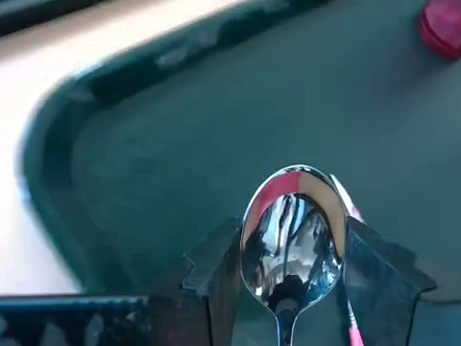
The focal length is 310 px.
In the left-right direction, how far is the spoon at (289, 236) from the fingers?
Left 0.2 cm
